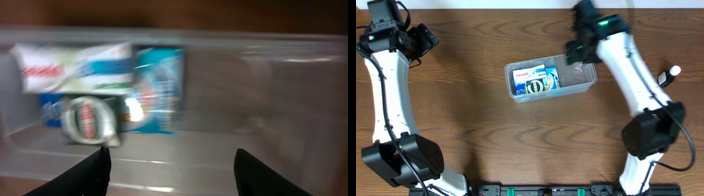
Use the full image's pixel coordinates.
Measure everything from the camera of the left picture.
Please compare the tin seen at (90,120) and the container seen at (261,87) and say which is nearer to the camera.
The tin, I think.
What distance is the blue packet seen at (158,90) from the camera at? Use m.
0.202 meters.
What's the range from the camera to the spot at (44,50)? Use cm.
The depth is 17.1 centimeters.
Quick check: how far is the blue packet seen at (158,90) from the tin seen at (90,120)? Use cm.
The distance is about 8.2 centimeters.
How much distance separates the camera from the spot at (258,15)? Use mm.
Estimated at 206 millimeters.
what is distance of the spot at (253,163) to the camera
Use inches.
Its depth is about 3.0 inches.
